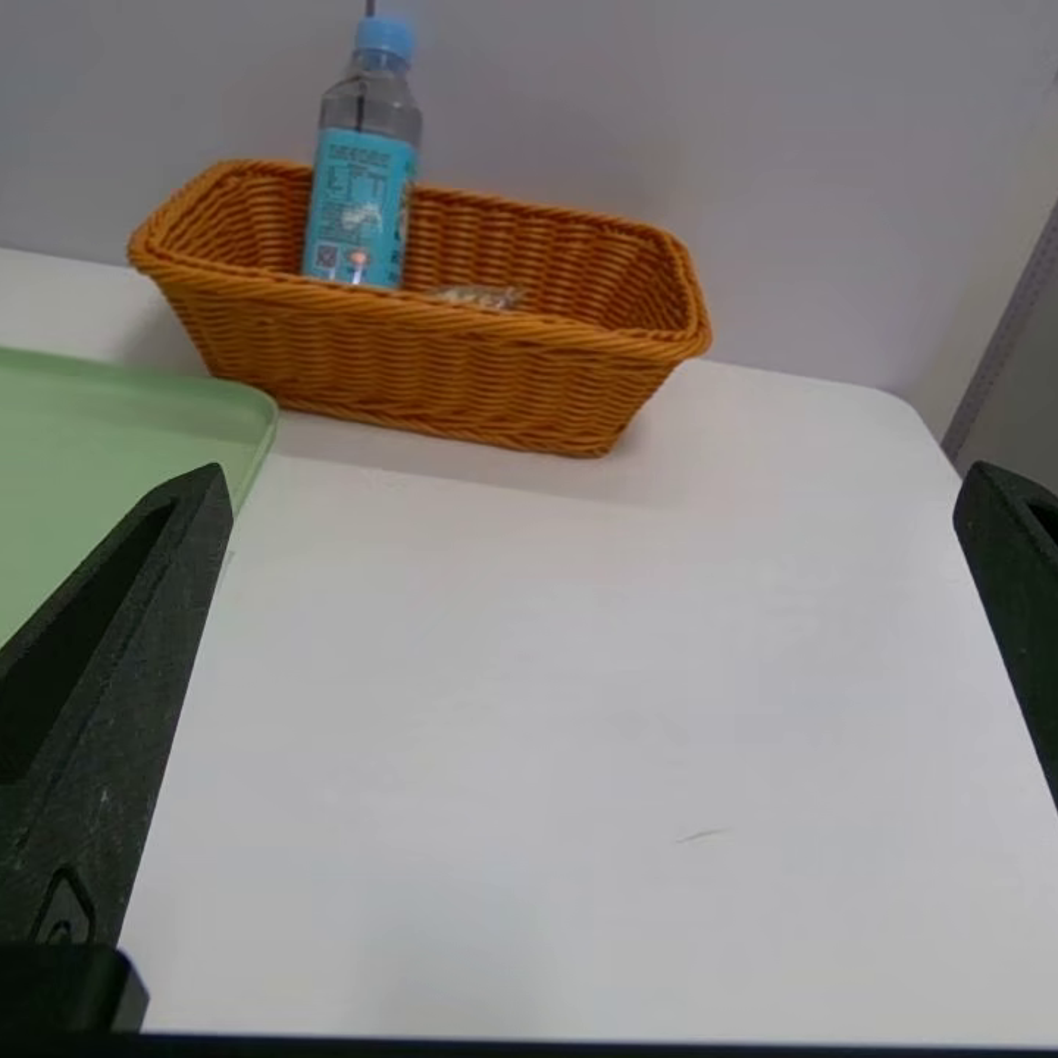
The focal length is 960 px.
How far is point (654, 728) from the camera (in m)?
0.36
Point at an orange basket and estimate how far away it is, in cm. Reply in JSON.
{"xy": [529, 376], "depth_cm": 47.7}
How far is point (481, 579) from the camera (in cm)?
41.9
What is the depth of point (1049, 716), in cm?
9.5
